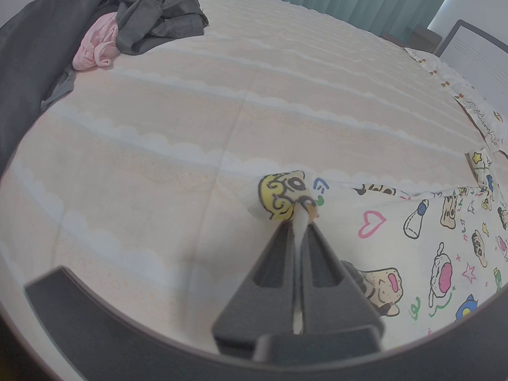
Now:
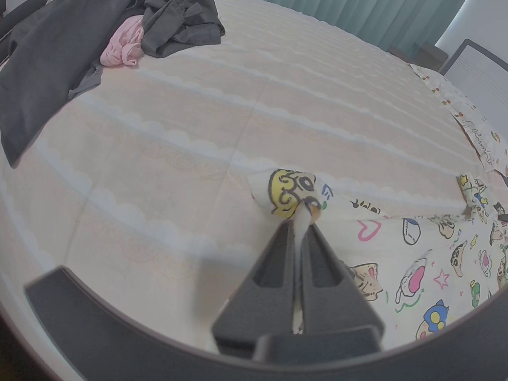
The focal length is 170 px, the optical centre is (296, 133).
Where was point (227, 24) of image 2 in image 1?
[210, 15]
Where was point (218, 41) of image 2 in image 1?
[200, 32]
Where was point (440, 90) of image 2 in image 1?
[438, 72]
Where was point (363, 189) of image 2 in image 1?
[382, 183]
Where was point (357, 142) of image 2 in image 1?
[367, 130]
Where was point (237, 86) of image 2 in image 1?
[224, 77]
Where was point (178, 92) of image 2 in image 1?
[155, 89]
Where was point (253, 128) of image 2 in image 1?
[246, 123]
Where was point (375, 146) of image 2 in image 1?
[386, 133]
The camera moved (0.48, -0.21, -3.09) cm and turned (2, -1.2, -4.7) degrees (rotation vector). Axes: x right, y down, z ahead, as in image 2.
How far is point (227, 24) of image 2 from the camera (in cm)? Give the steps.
Same point in image 1: (210, 15)
Lens distortion: too large to triangulate
Estimated depth ≈ 36.9 cm
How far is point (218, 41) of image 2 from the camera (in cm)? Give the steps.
Same point in image 1: (200, 32)
Lens distortion: too large to triangulate
Estimated depth ≈ 28.1 cm
